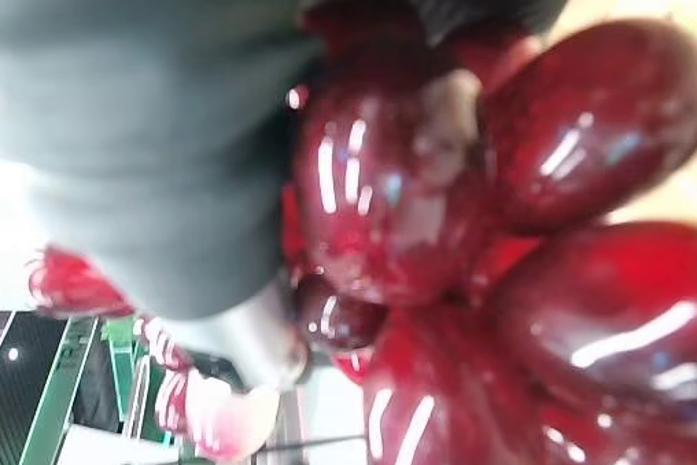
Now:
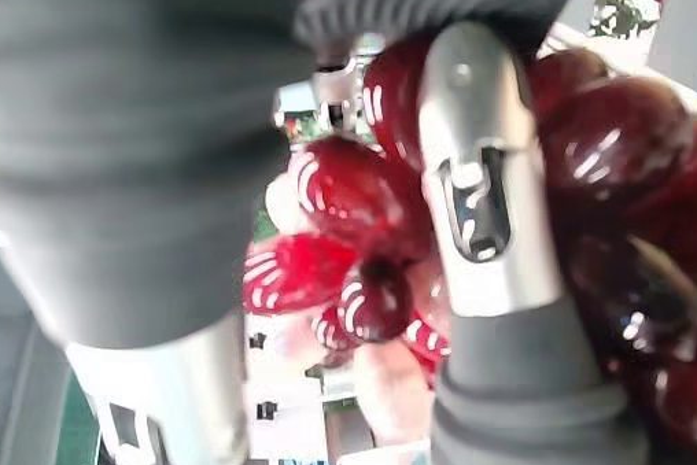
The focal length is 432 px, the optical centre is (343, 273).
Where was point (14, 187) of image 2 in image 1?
moved
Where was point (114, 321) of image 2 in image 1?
moved
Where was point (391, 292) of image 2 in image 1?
moved
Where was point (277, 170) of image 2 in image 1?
moved
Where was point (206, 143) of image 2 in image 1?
on the gripper
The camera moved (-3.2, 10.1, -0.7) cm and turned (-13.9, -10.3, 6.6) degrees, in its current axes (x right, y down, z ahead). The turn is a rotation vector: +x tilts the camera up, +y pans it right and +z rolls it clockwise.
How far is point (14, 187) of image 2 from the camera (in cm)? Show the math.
Match in image 1: it moved, so can't triangulate
Depth by eye: about 5.3 cm
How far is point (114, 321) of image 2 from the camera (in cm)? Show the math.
Match in image 1: it moved, so can't triangulate
Depth by eye: about 6.7 cm
